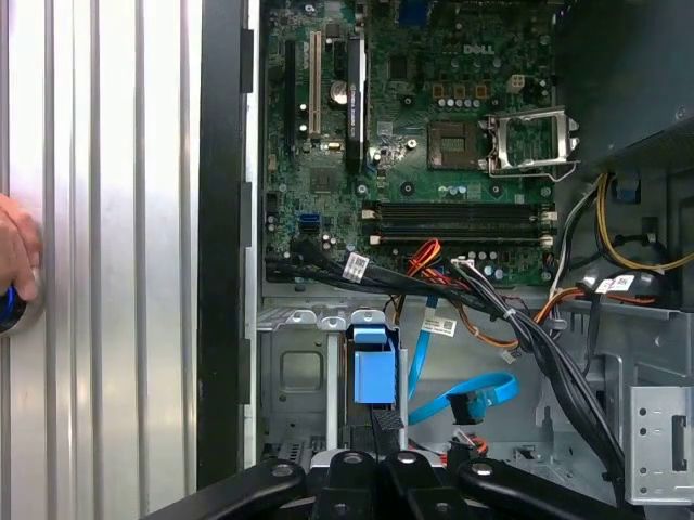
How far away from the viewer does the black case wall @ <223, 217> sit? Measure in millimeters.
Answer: Around 202 millimeters.
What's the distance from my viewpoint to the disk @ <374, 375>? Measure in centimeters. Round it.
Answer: Around 22 centimeters.
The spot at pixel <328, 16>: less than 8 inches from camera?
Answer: No.
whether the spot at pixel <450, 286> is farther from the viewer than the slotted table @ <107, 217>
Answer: No.
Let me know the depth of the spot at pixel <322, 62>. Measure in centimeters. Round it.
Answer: Around 36 centimeters.
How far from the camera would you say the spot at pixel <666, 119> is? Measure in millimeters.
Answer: Around 249 millimeters.
